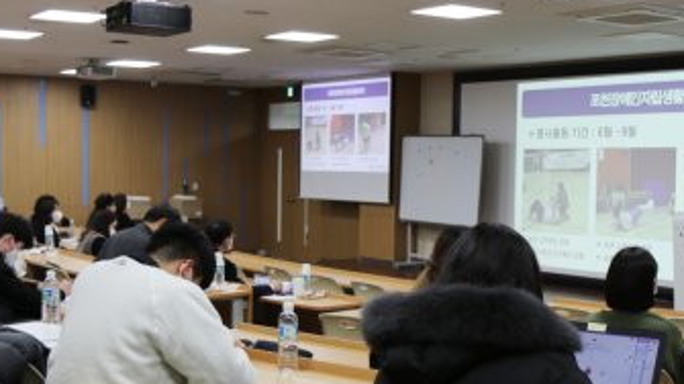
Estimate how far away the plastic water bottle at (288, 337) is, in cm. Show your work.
Endpoints: (287, 297), (288, 369)
Actual span ≈ 24.7 cm
Span in pixels = √((288 − 287)² + (369 − 297)²) = 72 px
Focal length ≈ 1040 px
Distance from the camera = focal length × actual span ÷ span in pixels = 1040 × 24.7 ÷ 72 = 356.8 cm
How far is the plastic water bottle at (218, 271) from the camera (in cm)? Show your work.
Endpoints: (220, 250), (218, 288)
Actual span ≈ 24.3 cm
Span in pixels = √((220 − 218)² + (288 − 250)²) = 38 px
Distance from the camera = focal length × actual span ÷ span in pixels = 1040 × 24.3 ÷ 38 = 665.1 cm
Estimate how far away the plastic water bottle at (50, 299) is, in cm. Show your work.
Endpoints: (51, 268), (52, 323)
Actual span ≈ 24.0 cm
Span in pixels = √((52 − 51)² + (323 − 268)²) = 55 px
Distance from the camera = focal length × actual span ÷ span in pixels = 1040 × 24.0 ÷ 55 = 453.8 cm
